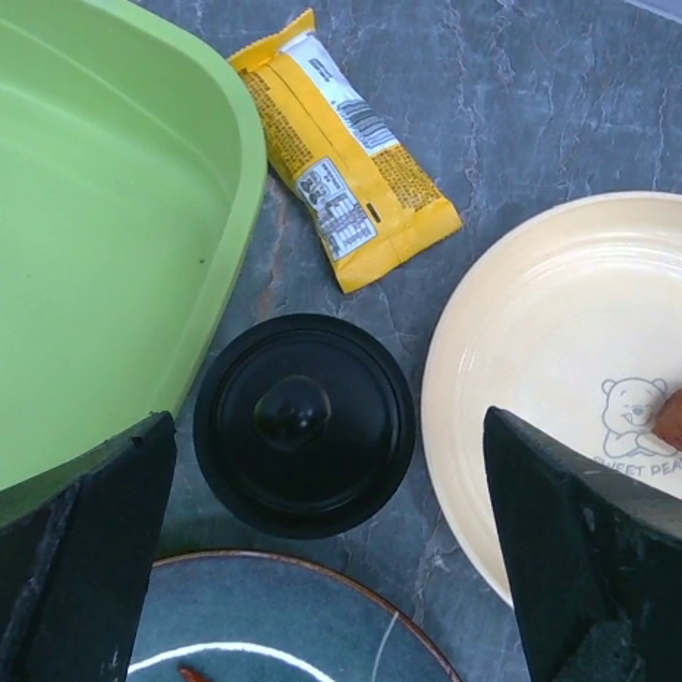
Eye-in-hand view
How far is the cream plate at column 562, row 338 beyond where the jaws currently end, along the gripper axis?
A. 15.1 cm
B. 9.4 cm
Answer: B
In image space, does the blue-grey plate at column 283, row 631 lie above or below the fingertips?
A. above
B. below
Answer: B
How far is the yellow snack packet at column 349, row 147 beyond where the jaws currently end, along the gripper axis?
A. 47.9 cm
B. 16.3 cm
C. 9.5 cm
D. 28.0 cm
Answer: B
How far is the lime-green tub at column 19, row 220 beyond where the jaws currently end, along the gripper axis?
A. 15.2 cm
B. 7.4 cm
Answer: A
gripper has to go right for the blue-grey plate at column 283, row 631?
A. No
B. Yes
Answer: A
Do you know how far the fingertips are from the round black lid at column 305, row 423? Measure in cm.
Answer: 0.6 cm.
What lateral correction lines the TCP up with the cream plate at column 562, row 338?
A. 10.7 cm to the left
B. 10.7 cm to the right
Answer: B
